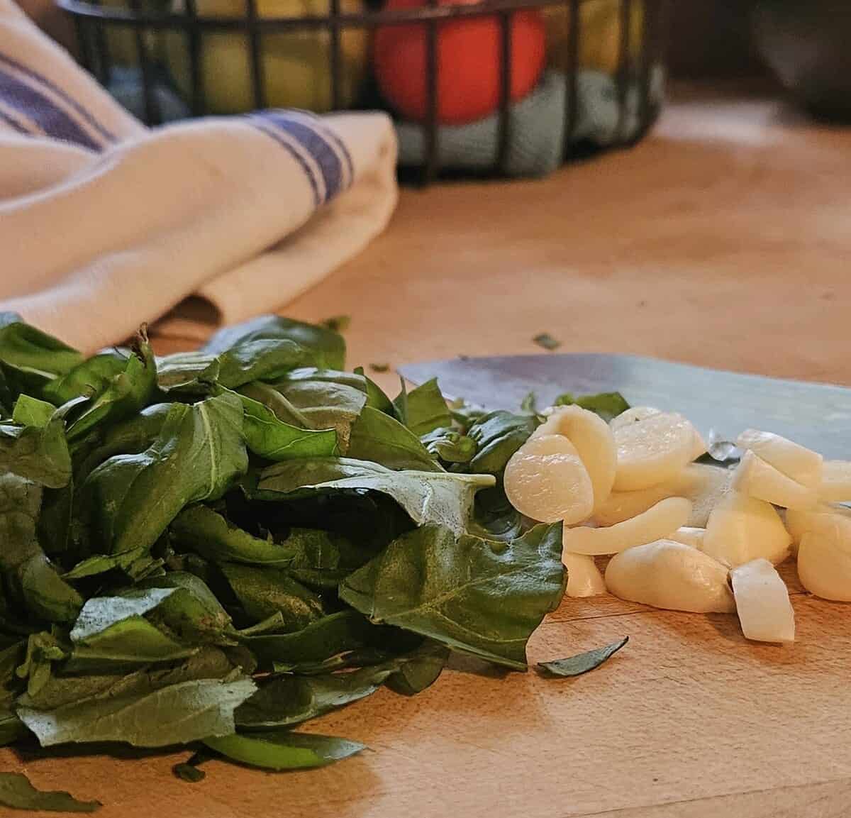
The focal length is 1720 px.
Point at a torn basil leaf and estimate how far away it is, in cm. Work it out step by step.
Location: (581, 660)
Edge pixels: (544, 673), (629, 640)
Span in the image = √((629 - 544)² + (673 - 640)²) = 91 px
True span ≈ 1.4 cm
Depth = focal length × true span / span in the image = 1720 × 1.4 / 91 = 26.5 cm
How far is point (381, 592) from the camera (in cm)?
25.5
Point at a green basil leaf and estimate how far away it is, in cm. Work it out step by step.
Location: (381, 479)
Edge pixels: (262, 472), (492, 484)
Span in the image = √((492 - 262)² + (484 - 472)²) = 230 px
True span ≈ 3.5 cm
Depth = focal length × true span / span in the image = 1720 × 3.5 / 230 = 26.2 cm
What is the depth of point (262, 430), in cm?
26.8
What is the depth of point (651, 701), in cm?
25.7
